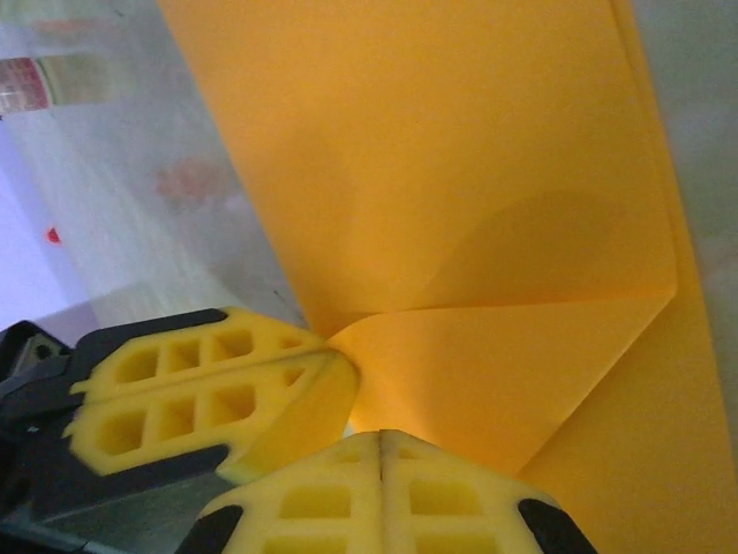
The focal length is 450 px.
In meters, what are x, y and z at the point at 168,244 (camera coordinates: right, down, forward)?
(-0.095, -0.016, 0.210)

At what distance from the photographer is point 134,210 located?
0.770 ft

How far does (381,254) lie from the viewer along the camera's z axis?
97 millimetres

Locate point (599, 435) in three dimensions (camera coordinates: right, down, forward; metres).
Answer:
(0.037, 0.026, 0.073)

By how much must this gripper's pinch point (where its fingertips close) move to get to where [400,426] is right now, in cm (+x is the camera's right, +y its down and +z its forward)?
(0.6, 0.1, 2.2)

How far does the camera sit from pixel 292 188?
11.3 centimetres

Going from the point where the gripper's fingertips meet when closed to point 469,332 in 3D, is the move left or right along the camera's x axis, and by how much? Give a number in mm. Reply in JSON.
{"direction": "right", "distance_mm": 17}

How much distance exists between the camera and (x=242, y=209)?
0.456ft

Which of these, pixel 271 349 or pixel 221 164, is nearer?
pixel 271 349

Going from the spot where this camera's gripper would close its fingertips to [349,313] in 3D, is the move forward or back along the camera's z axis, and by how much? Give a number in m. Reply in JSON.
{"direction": "forward", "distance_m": 0.023}

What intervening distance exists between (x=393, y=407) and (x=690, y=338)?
7.1cm

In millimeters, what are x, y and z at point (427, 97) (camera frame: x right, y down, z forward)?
(9, -29, 73)

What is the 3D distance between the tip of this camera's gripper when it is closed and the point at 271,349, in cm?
3.9

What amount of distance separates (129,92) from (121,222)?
0.11 meters

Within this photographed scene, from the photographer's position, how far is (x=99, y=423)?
99 mm

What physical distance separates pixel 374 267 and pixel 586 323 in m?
0.05

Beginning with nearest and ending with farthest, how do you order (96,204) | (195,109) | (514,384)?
1. (514,384)
2. (195,109)
3. (96,204)

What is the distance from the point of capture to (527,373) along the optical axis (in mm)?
79

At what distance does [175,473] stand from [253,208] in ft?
0.24

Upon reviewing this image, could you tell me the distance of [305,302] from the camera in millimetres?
131

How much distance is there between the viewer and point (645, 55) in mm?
50

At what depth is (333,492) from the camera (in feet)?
0.23

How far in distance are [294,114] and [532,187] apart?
59mm

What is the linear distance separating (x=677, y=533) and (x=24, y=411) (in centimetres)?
13.4

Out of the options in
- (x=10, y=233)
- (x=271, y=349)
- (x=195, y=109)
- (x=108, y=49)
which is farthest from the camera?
(x=10, y=233)

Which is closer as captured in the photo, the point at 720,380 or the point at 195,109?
the point at 720,380

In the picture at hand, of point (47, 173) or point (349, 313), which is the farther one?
point (47, 173)
